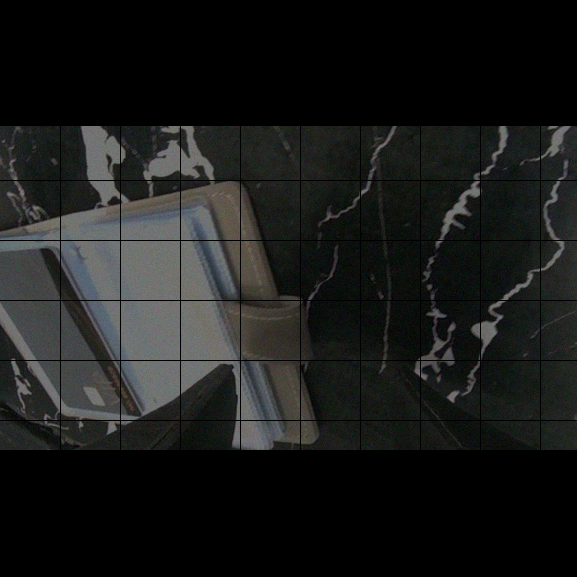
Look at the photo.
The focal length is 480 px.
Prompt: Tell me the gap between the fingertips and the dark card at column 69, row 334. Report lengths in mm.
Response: 119

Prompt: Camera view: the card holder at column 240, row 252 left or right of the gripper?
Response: left

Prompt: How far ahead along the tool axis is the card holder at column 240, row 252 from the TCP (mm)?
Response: 35

